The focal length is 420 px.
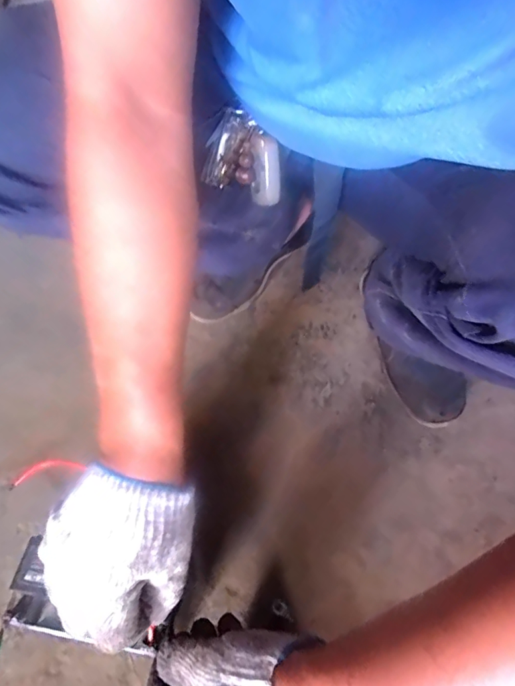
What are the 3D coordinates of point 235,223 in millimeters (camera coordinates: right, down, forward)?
(-28, -153, 538)

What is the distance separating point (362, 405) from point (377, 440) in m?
0.047

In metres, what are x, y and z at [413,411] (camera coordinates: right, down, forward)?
(0.192, 0.084, 0.518)

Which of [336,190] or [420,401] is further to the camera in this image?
[420,401]

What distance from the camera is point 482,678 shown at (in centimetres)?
20.9

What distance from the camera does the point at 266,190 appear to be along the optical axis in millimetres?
416

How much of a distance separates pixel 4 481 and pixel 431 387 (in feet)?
1.717

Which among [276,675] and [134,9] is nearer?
[134,9]

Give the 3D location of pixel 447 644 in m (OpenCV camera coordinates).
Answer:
(0.100, 0.159, 0.221)

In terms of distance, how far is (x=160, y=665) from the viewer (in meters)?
0.308

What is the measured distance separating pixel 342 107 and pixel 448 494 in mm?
427

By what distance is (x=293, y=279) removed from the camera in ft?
2.173

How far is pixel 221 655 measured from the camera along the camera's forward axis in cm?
26.9

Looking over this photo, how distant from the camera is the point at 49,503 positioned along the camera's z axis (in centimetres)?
46.1

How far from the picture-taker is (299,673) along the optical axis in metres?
0.245

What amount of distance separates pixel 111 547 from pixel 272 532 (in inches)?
9.30

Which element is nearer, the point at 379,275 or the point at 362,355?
the point at 379,275

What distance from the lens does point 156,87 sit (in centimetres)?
25.9

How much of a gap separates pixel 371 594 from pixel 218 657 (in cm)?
21.8

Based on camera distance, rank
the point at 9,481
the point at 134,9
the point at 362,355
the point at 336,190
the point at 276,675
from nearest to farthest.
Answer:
the point at 134,9 < the point at 276,675 < the point at 336,190 < the point at 9,481 < the point at 362,355

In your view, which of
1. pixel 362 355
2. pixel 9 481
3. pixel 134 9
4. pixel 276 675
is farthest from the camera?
pixel 362 355

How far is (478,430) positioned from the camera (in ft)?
1.728

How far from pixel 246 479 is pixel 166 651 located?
8.01 inches
